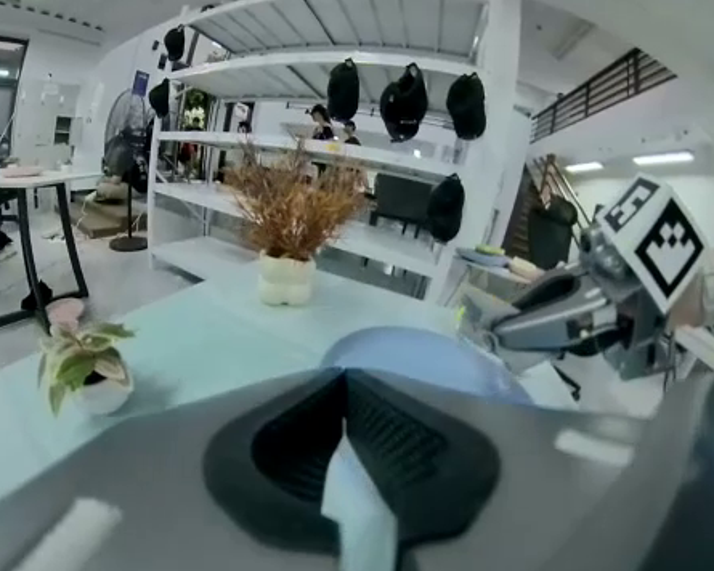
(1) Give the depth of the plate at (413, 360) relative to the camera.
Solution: Approximately 32.5 centimeters.
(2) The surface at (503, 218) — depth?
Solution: Approximately 305.4 centimeters.
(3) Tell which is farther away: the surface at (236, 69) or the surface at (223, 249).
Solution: The surface at (223, 249).
